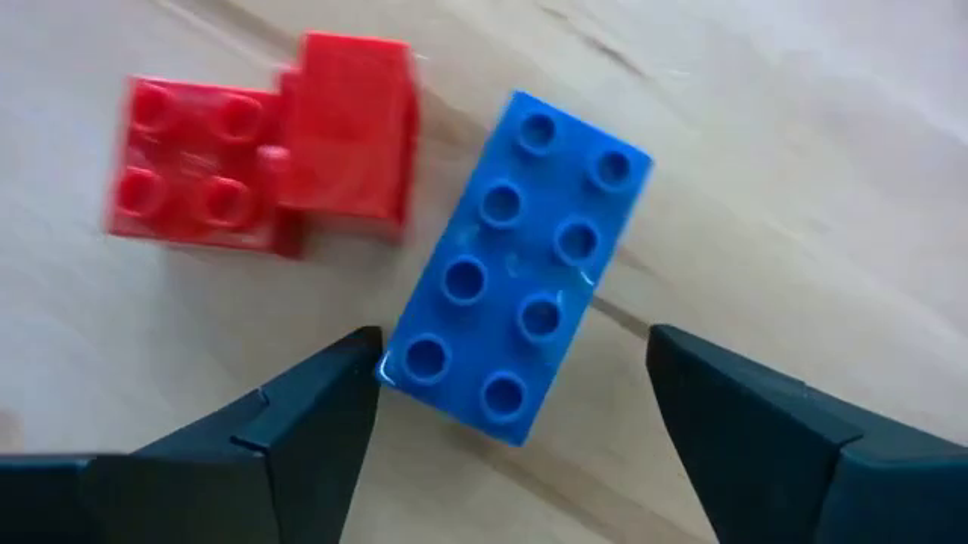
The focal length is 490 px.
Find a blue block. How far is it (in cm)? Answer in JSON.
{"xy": [525, 247], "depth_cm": 8.7}
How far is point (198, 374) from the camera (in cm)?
10.9
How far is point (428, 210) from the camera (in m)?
0.115
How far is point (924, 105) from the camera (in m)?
0.124
